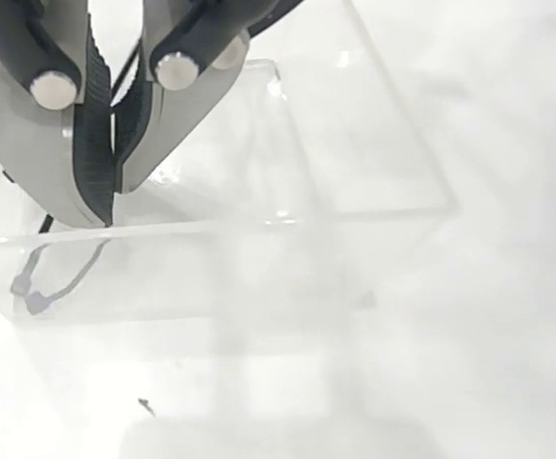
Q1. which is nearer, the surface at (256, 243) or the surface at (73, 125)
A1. surface at (73, 125)

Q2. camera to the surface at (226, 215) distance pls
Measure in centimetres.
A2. 13.5

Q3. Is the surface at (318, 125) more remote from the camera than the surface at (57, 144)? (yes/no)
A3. yes

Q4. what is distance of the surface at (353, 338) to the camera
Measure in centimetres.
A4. 12.6

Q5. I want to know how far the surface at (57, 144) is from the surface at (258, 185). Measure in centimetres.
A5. 6.8

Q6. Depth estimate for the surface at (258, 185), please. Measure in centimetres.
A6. 14.3

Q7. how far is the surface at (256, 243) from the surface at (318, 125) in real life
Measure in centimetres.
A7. 5.1

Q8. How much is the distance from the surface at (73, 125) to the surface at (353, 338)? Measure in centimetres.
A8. 8.5

